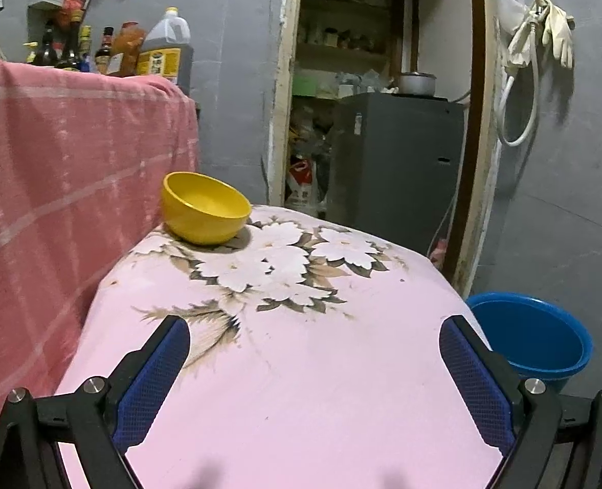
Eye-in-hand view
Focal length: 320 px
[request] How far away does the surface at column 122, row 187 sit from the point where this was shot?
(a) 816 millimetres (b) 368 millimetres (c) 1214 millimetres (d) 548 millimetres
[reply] (b) 368 millimetres
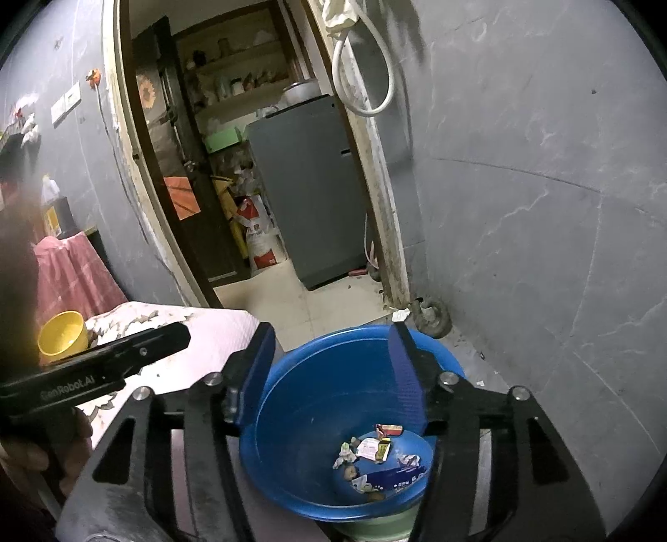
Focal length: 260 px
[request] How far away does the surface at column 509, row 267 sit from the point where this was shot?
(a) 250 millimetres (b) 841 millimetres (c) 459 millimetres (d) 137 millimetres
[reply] (c) 459 millimetres
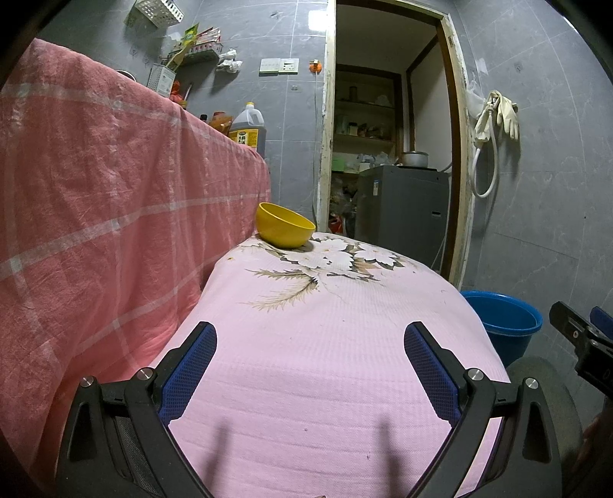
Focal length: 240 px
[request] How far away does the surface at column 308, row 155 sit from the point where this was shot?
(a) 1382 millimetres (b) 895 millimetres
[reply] (b) 895 millimetres
